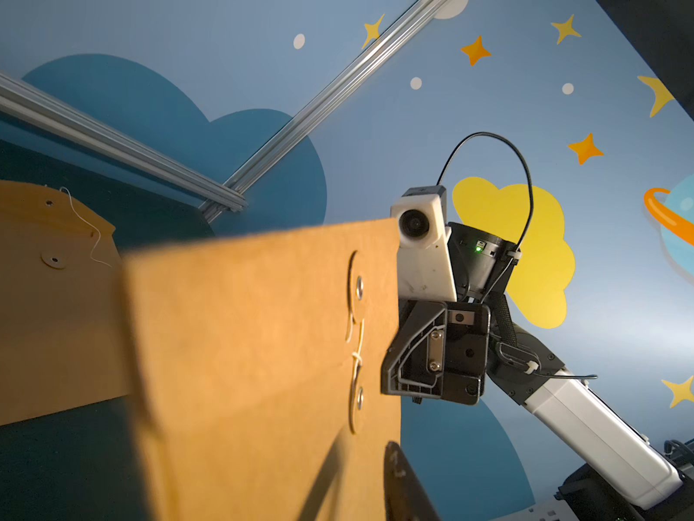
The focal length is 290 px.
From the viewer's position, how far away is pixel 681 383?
567mm

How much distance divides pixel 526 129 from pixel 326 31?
1.449 feet

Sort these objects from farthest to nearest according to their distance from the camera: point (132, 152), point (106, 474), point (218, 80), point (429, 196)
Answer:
1. point (218, 80)
2. point (132, 152)
3. point (106, 474)
4. point (429, 196)

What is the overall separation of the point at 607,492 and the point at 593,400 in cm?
15.5

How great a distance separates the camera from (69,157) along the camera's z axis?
43.5cm

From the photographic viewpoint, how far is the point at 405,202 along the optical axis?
20.5cm

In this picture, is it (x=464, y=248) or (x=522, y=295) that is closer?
(x=464, y=248)

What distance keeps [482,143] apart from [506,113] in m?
0.070

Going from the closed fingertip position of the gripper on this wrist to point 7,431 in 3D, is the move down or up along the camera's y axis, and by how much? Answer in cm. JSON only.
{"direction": "down", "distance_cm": 6.9}

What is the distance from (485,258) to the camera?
273 millimetres

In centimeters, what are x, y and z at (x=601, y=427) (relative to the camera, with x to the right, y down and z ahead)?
(26.4, 16.2, 29.8)

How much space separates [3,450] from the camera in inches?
8.11

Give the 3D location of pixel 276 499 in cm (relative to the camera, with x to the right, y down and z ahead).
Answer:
(-1.5, 4.8, 5.9)

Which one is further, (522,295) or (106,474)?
(522,295)

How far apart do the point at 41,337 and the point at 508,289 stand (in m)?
0.736

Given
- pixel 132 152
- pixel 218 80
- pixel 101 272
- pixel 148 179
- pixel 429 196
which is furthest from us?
pixel 148 179

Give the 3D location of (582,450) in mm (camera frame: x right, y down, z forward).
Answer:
(250, 188, 303)

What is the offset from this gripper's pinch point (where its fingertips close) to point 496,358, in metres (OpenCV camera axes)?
(0.153, 0.036, 0.200)

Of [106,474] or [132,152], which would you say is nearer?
[106,474]

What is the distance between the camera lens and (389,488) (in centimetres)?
6.9

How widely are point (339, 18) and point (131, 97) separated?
380mm

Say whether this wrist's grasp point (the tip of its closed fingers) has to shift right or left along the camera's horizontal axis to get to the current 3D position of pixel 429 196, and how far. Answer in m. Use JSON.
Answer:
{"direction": "right", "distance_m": 0.059}

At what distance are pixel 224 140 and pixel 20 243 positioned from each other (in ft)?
1.286

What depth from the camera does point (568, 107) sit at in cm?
62.8

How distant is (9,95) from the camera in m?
0.326

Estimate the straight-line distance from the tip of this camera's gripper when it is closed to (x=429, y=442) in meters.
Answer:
0.667

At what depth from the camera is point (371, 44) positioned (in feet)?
2.185
